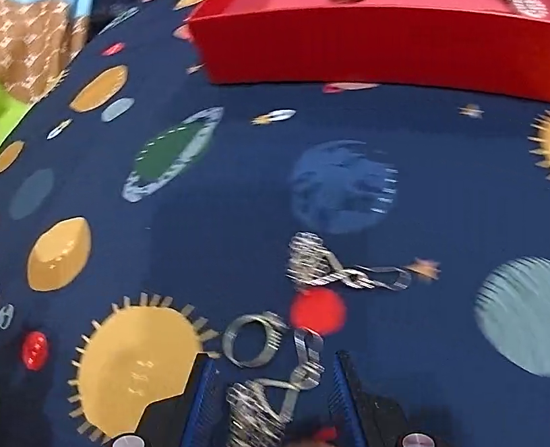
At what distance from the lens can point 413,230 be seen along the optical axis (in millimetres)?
166

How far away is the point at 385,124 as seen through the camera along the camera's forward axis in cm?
20.2

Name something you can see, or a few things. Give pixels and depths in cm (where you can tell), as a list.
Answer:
- silver ring (254, 340)
- red tray (411, 44): 19.0 cm
- silver filigree earring (259, 414): 13.8 cm

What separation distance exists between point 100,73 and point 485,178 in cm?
30.9

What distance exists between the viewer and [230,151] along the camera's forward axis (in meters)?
0.218

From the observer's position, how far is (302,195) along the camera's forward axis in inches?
7.46

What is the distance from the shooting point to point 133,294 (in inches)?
7.16

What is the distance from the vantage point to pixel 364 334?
146mm

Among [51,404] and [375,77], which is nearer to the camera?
[51,404]

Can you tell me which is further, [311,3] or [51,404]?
[311,3]

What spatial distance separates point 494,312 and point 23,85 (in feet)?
1.587

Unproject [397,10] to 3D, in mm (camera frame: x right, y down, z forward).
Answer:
(58, -103, 176)

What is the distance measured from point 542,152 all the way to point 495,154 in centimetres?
2.6

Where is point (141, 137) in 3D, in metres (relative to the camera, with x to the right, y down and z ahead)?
(-0.083, -0.055, 0.248)

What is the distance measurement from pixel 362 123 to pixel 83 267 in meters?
0.161

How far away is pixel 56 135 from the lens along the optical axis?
285mm

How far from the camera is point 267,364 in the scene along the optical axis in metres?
0.149

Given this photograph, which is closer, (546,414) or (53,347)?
(546,414)
